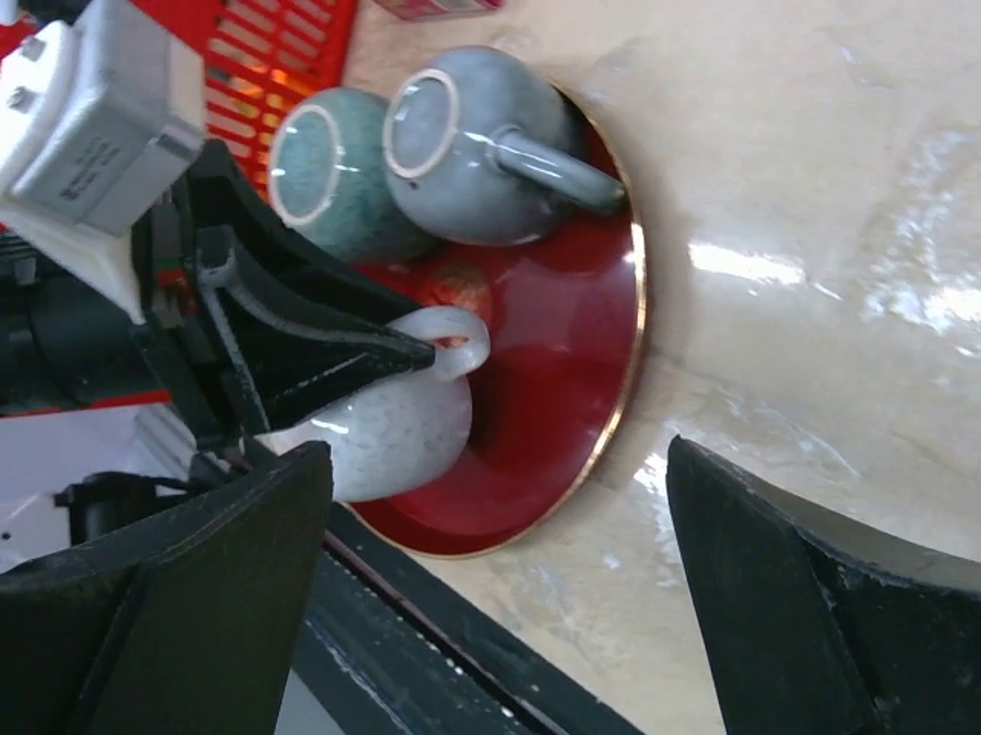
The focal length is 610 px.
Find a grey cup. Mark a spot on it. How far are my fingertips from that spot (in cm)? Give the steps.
Where the fingertips would meet: pixel (496, 449), depth ~ 14.9 cm
Grey cup: pixel (482, 137), depth ~ 27.0 cm
Ahead = object depth - fingertip depth = 27.0 - 14.9 = 12.1 cm
Right of the fingertips ~ -0.8 cm
Down from the fingertips ~ -12.6 cm
Total distance = sqrt(ahead**2 + right**2 + down**2) = sqrt(12.1**2 + (-0.8)**2 + (-12.6)**2) = 17.5 cm
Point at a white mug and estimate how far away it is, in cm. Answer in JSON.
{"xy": [396, 435], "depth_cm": 28.2}
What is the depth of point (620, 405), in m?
0.284
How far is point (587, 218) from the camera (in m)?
0.327
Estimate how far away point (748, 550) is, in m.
0.097
